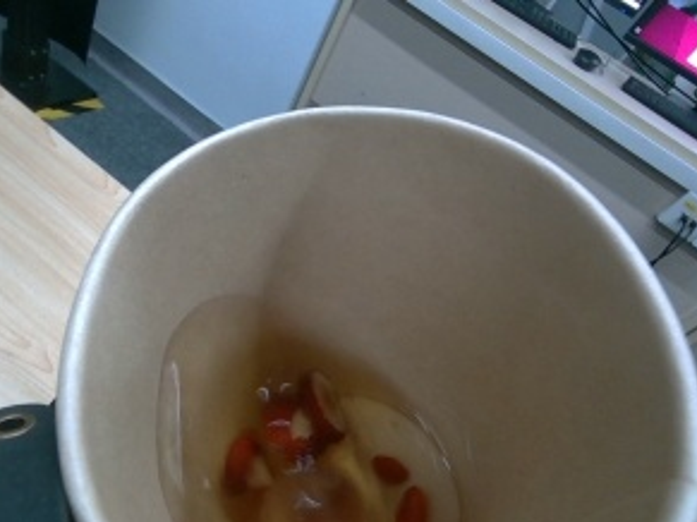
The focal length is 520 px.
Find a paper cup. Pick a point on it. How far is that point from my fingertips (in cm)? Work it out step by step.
Where the fingertips would meet: pixel (334, 317), depth ≈ 11.2 cm
Paper cup: pixel (386, 312), depth ≈ 12.1 cm
Forward = object depth - fingertip depth = 12.1 - 11.2 = 0.9 cm
Right of the fingertips ≈ 1.3 cm
Down from the fingertips ≈ -0.1 cm
Straight-line distance = √(forward² + right² + down²) = √(0.9² + 1.3² + (-0.1)²) = 1.6 cm
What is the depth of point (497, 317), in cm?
9.5
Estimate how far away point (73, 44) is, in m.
1.46
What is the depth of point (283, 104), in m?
1.54
